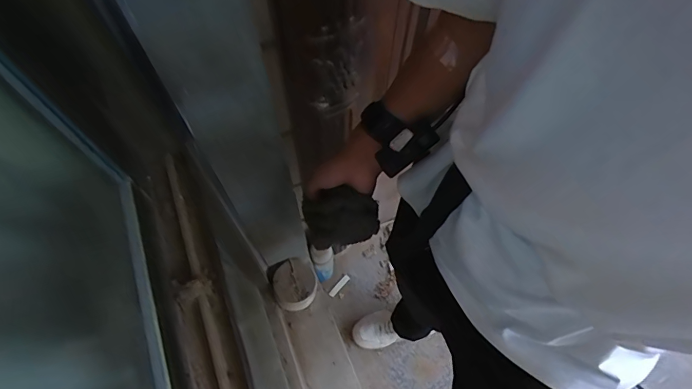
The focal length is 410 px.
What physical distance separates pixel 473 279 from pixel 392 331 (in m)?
0.842

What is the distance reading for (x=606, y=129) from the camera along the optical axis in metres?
0.236

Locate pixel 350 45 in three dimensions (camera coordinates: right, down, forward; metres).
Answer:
(0.006, -0.203, 0.556)

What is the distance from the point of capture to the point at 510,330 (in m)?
0.428

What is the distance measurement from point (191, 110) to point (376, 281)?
104.5 centimetres

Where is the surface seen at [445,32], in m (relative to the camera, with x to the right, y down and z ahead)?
(0.104, -0.170, 0.428)

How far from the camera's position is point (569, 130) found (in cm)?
26.0

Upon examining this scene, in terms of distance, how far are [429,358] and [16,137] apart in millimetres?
1179

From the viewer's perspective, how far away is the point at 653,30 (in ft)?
0.609

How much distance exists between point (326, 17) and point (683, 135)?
39.4 centimetres

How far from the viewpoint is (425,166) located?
483 mm

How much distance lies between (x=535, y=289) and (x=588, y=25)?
0.837ft

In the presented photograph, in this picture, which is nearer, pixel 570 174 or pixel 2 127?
pixel 570 174

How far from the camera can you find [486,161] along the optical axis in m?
0.347

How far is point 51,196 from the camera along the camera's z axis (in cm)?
43.0

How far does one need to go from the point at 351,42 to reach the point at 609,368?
472 mm

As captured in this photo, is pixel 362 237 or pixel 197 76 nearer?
pixel 197 76

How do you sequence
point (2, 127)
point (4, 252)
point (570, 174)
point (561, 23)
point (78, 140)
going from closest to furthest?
1. point (561, 23)
2. point (570, 174)
3. point (78, 140)
4. point (2, 127)
5. point (4, 252)

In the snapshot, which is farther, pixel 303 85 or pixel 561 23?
pixel 303 85

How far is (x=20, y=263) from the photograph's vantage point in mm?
419

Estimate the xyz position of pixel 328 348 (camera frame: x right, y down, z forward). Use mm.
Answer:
(-41, 366, 972)

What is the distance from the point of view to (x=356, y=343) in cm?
126.0

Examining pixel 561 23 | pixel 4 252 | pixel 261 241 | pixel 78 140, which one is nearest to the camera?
pixel 561 23
